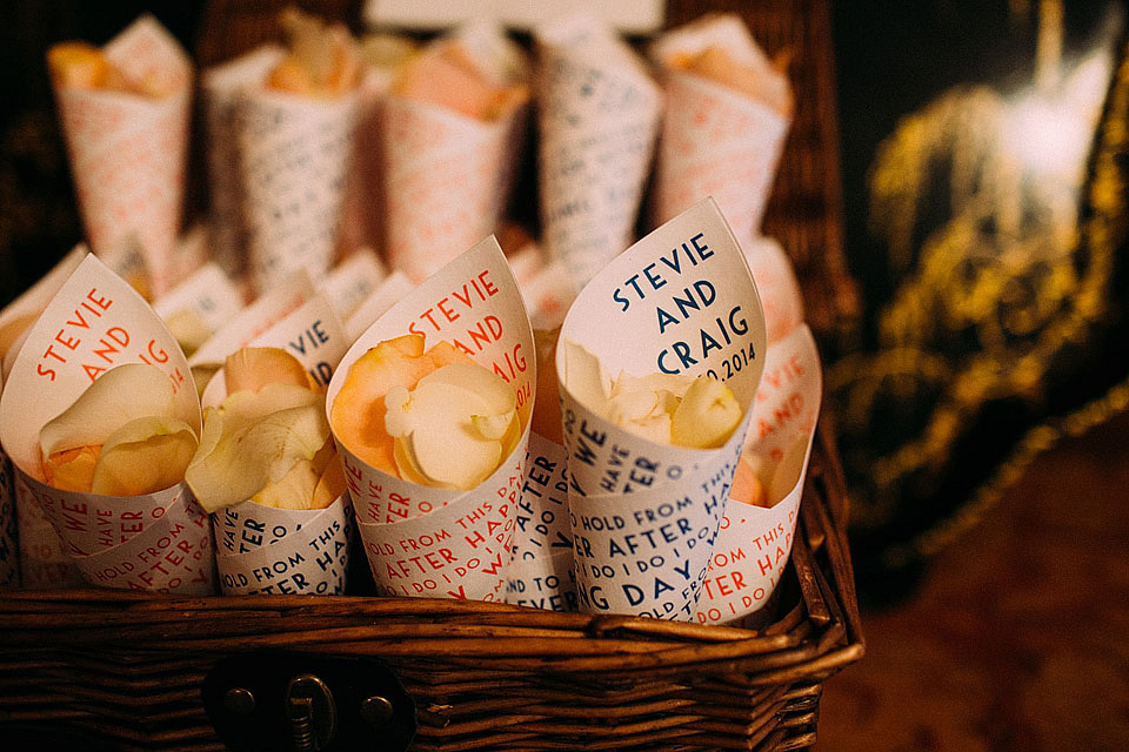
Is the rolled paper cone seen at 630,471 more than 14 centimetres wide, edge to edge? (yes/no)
No.
